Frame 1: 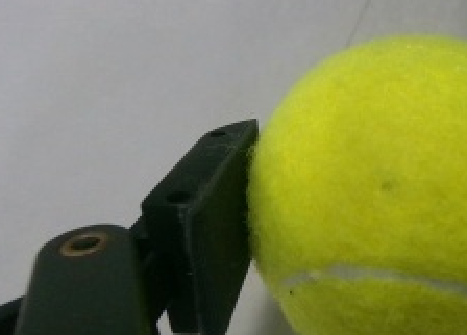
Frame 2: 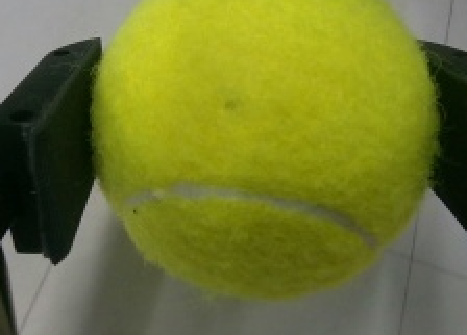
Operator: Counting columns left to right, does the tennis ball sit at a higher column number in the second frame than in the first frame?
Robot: no
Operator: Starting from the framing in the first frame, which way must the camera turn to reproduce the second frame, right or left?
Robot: right
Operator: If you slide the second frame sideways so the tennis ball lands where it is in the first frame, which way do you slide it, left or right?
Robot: right
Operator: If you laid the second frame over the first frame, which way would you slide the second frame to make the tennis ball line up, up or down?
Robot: down
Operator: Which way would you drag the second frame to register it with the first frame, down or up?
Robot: down
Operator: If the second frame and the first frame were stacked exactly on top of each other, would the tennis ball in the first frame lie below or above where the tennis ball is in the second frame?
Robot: below
